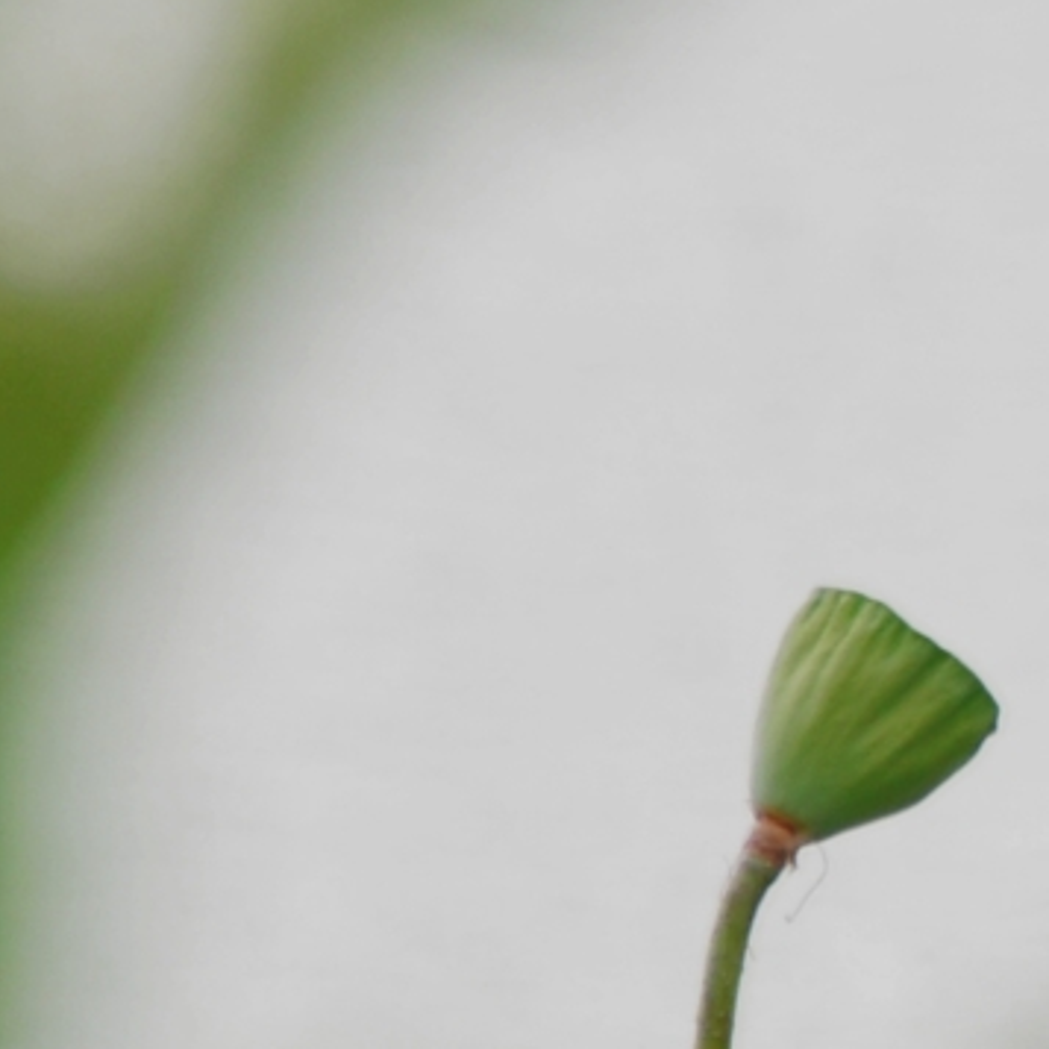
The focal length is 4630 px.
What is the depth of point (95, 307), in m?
1.542
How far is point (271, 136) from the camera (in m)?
1.587
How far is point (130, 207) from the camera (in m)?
1.580
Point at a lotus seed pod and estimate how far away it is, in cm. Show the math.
Position in the image: (859, 718)
Opposite edges: (762, 815), (935, 644)
Size in pixels = √((935 − 762)² + (815 − 644)²) = 243 px
True size ≈ 7.0 cm
Distance = focal length × true size ÷ size in pixels = 4630 × 7.0 ÷ 243 = 133.4 cm
